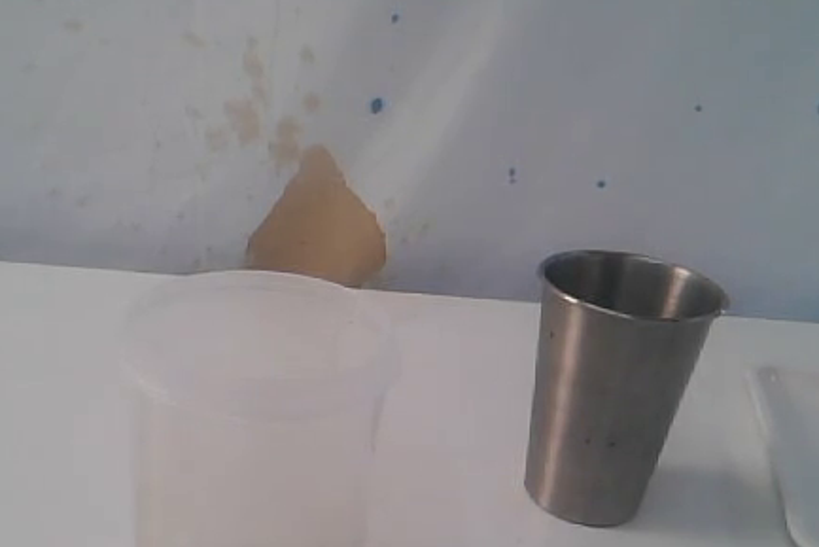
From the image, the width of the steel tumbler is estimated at 6.8 cm.
